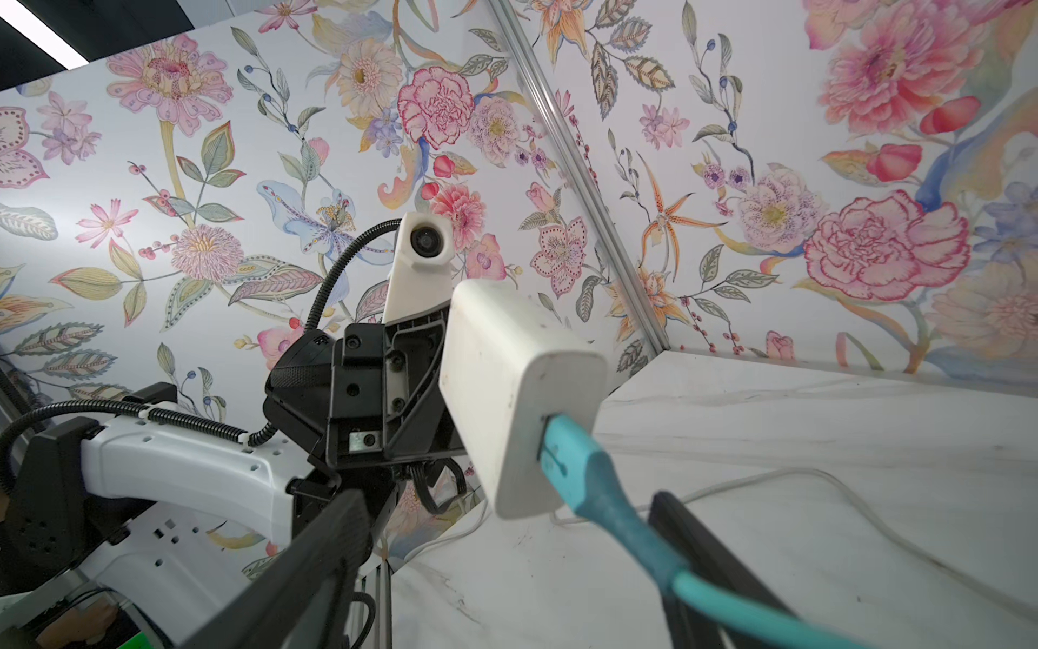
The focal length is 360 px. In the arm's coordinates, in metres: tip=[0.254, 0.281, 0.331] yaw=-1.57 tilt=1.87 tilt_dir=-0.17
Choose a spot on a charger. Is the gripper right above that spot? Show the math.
Charger: pixel (523, 393)
Where the gripper would land: (509, 518)
Offset right in the picture: about 0.019 m
Offset up in the picture: about -0.008 m (measured parallel to the ground, though from here the point appears above the landing spot)
Picture right, in the arm's axes = (cos(yaw), sin(yaw)) = (cos(-1.57), sin(-1.57)) = (0.001, -1.000)
Picture up, in the arm's axes = (-sin(yaw), cos(yaw)) = (1.000, 0.001)
Move = offset right * picture right + offset up * picture up = 0.019 * (0.001, -1.000) + (-0.008) * (1.000, 0.001) = (-0.008, -0.019) m
Target = tip + move = (0.254, 0.281) + (-0.008, -0.019) = (0.246, 0.262) m
Length of the move = sqrt((-0.008)^2 + (-0.019)^2) = 0.021 m
Lined up (within 0.02 m)? 0.021 >= 0.02, so no
